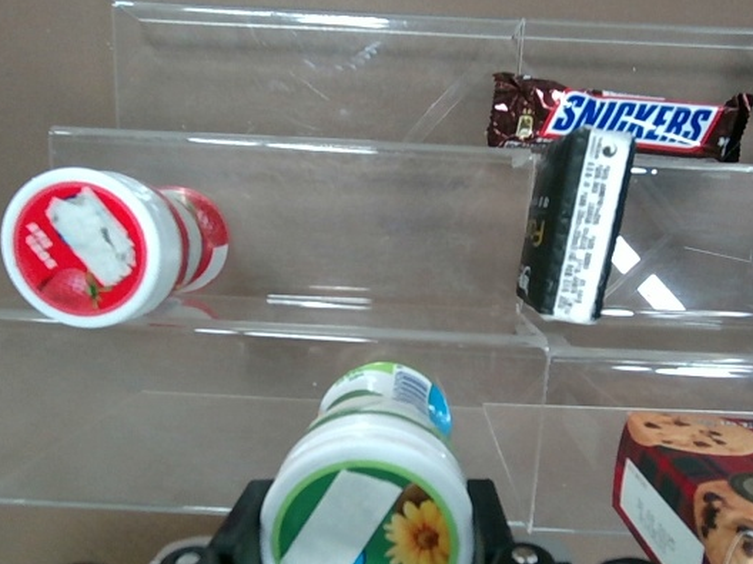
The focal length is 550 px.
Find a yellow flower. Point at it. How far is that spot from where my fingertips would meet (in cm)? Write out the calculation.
Where the fingertips would meet: pixel (372, 502), depth ≈ 15.5 cm
Yellow flower: pixel (415, 537), depth ≈ 13.4 cm
Forward = object depth - fingertip depth = 13.4 - 15.5 = -2.1 cm
Right of the fingertips ≈ 1.2 cm
Down from the fingertips ≈ 0.2 cm
Distance = √(forward² + right² + down²) = √((-2.1)² + 1.2² + 0.2²) = 2.4 cm
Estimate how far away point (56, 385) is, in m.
0.219
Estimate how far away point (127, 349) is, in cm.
21.7
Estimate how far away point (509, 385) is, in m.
0.220
